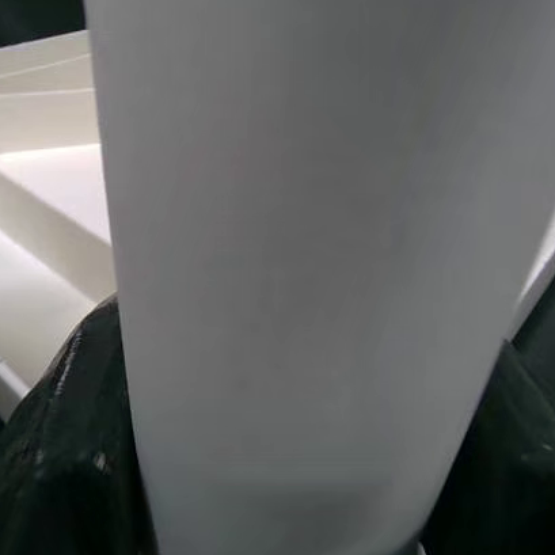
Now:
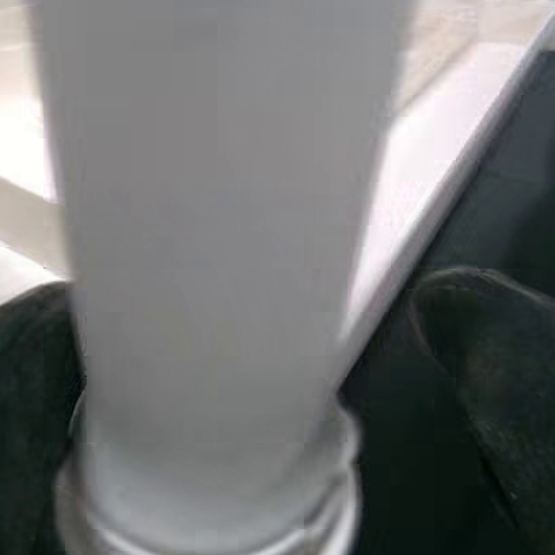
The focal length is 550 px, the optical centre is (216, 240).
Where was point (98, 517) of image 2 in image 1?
out of view
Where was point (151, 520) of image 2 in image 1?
out of view
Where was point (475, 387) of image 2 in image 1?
on the gripper
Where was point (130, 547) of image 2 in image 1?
out of view
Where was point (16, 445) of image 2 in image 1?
on the gripper
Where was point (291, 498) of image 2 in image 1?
out of view
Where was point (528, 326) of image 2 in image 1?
on the gripper
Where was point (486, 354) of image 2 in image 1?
on the gripper
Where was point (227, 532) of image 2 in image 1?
out of view
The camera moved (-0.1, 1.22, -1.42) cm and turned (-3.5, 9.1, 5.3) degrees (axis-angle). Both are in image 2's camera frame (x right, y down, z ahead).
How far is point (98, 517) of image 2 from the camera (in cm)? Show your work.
In image 1: out of view, so can't triangulate
Depth ≈ 7.5 cm
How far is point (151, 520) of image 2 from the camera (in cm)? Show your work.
In image 1: out of view, so can't triangulate
Depth ≈ 7.4 cm
